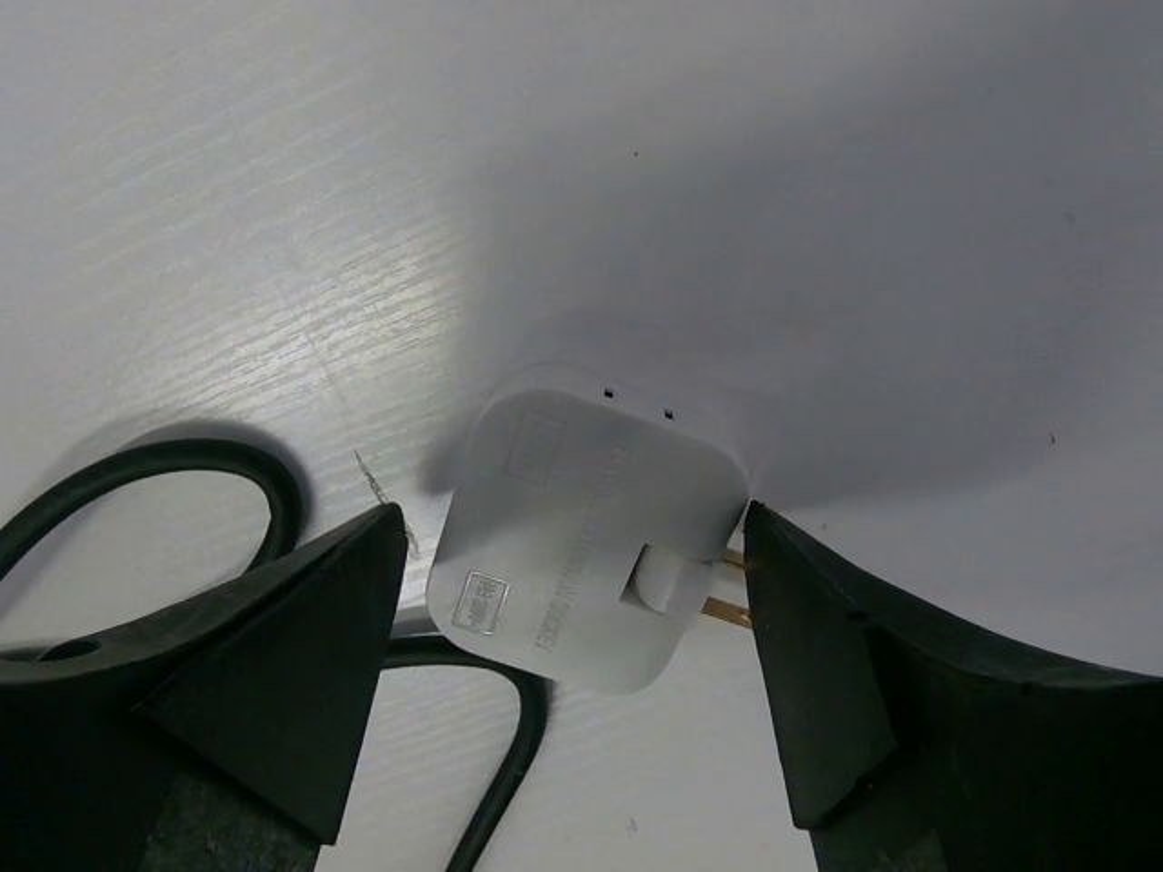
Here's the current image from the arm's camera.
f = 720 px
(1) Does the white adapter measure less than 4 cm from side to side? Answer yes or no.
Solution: No.
